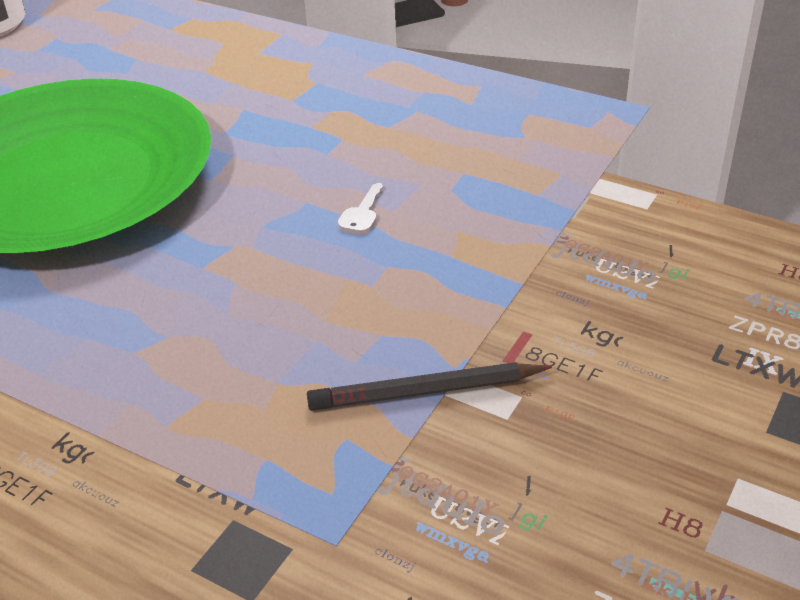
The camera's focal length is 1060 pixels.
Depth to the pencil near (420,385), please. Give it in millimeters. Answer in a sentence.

The distance between the lens and the pencil near (420,385) is 510 millimetres.

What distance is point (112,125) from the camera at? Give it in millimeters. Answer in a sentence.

From the viewpoint of this photo, point (112,125) is 704 millimetres away.

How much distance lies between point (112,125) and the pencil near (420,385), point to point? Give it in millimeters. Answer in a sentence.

The 3D distance between point (112,125) and the pencil near (420,385) comes to 321 millimetres.

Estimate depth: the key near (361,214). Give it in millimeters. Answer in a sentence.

Seen from the camera, the key near (361,214) lies at a depth of 624 millimetres.

